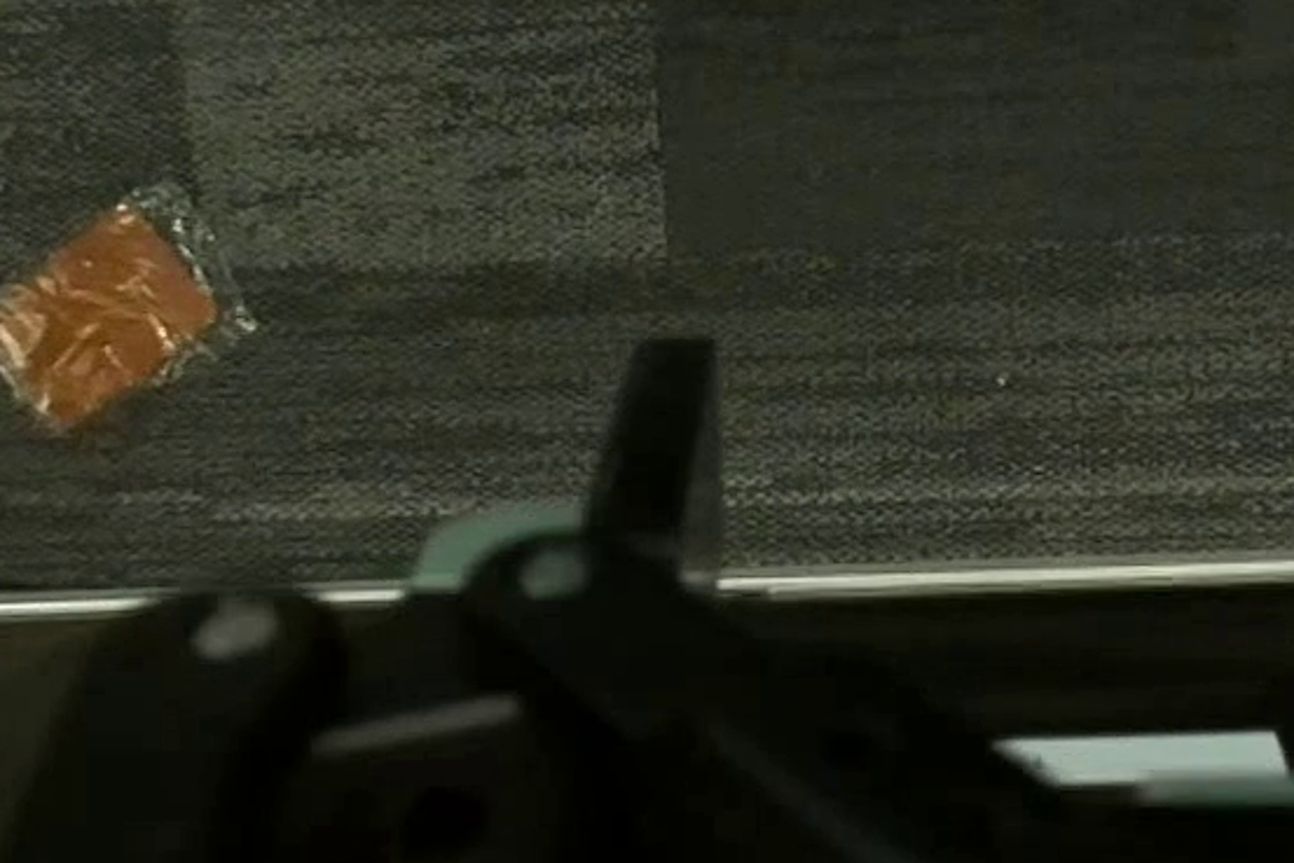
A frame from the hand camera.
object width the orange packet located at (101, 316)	4.7 in
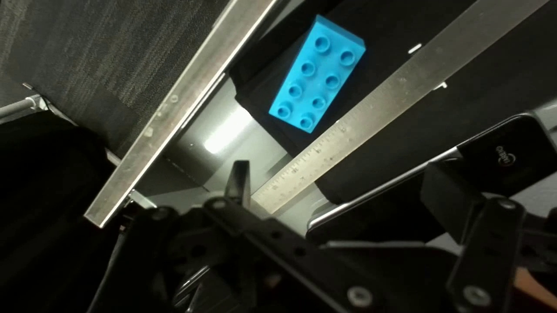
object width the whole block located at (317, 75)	1.4 in
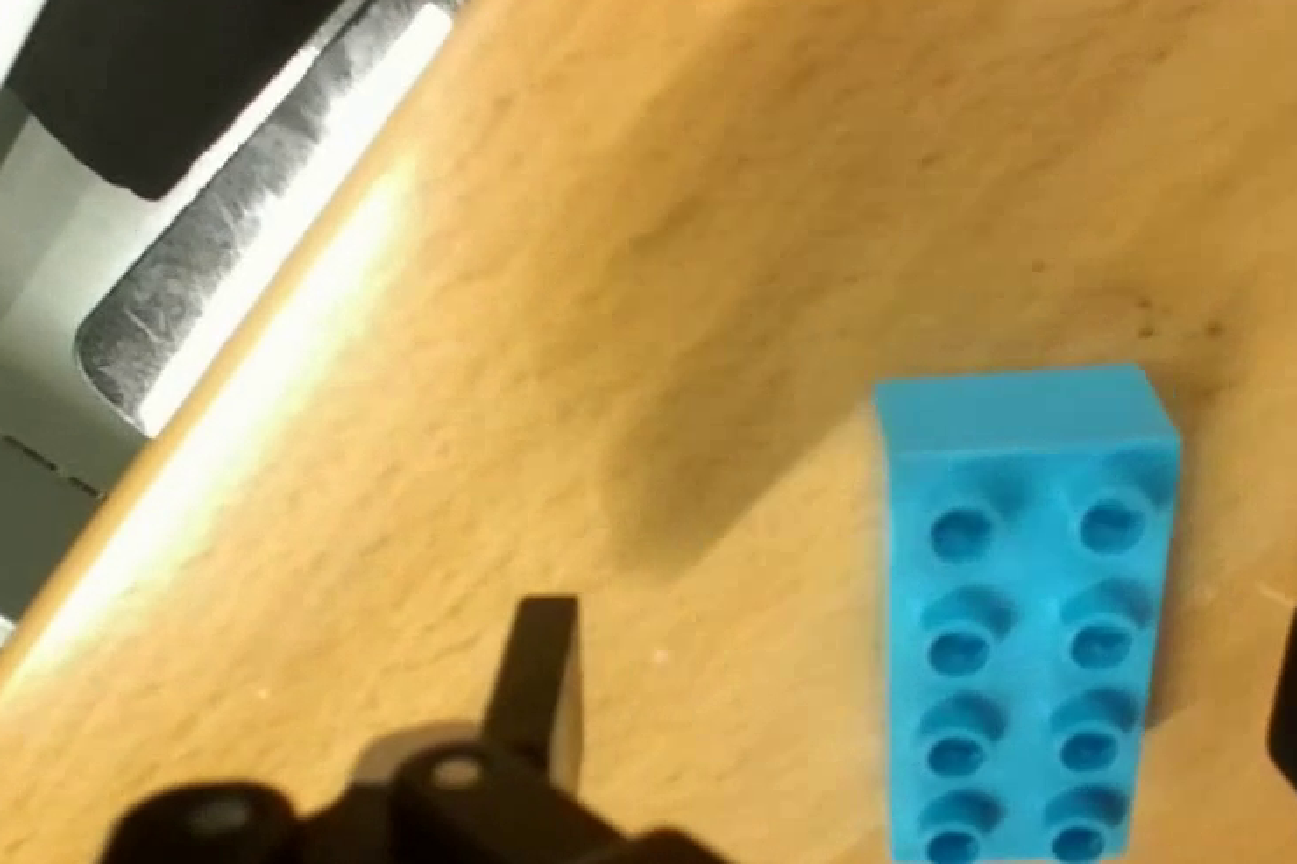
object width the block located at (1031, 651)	1.3 in
